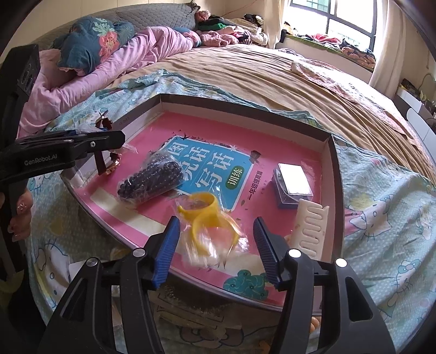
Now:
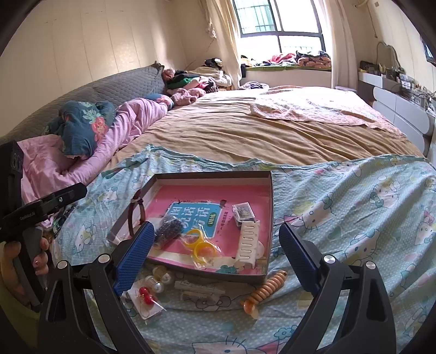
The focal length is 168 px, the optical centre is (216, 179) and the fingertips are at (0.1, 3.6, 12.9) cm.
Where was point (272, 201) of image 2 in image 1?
[337, 177]
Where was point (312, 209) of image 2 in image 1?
[375, 209]
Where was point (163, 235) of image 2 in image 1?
[144, 186]
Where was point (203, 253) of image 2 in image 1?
[209, 235]
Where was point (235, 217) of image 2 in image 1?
[279, 186]
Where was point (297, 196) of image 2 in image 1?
[356, 182]
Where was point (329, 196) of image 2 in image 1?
[390, 199]
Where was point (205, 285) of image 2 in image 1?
[203, 309]
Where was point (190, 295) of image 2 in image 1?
[173, 320]
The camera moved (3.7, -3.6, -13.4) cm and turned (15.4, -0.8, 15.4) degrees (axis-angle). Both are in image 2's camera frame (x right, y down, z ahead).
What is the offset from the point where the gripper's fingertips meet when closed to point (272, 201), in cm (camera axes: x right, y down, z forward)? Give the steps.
Match in image 1: (337, 177)
Lens distortion: too large to triangulate
Depth ≈ 28.1 cm
Right of the camera ≈ 9.8 cm
Down from the camera ≈ 3.8 cm
From the fingertips = (right, down, depth) − fingertips = (9.8, 3.8, 28.1) − (0.1, 3.6, 12.9) = (9.7, 0.2, 15.2) cm
Between the fingers? no
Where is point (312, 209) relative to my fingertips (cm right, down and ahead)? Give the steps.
Match in image 1: (375, 209)
Lens distortion: too large to triangulate
Depth ≈ 25.7 cm
Right of the camera ≈ 16.9 cm
Down from the camera ≈ 5.3 cm
From the fingertips = (right, down, depth) − fingertips = (16.9, 5.3, 25.7) − (0.1, 3.6, 12.9) = (16.8, 1.7, 12.8) cm
Between the fingers? no
